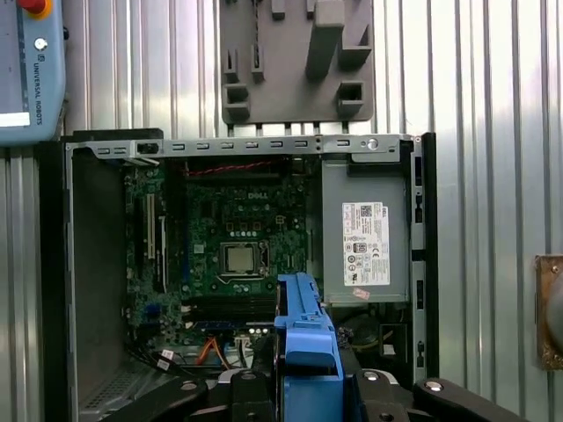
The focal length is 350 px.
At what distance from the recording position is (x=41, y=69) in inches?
17.46

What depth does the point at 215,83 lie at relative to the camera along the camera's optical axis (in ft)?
1.583

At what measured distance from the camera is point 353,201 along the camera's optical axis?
0.324m

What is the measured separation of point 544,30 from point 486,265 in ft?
1.104

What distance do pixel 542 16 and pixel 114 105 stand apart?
0.607m

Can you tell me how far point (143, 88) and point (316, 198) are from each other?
0.291m

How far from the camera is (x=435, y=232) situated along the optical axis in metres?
0.310

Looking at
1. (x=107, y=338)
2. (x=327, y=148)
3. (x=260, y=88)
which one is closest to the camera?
(x=327, y=148)

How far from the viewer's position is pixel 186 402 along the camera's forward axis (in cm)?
9.8

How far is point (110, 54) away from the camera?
1.589 feet

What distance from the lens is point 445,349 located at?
48.2 cm

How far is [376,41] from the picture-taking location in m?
0.480

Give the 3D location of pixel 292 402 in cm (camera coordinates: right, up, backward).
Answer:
(0.4, -6.6, -12.1)

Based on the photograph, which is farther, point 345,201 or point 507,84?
point 507,84

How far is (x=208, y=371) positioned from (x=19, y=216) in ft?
1.132

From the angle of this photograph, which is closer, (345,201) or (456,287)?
(345,201)

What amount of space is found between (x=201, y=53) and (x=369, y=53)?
22.9cm

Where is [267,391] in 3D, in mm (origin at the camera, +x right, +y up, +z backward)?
(-4, -52, -102)

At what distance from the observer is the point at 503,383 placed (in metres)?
0.482

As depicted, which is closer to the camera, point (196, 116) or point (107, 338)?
point (107, 338)

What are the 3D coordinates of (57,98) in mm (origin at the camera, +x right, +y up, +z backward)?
(-289, 151, -444)

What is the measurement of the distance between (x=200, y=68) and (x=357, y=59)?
21.6 centimetres

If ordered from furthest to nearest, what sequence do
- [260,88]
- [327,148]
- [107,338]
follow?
[260,88] → [107,338] → [327,148]
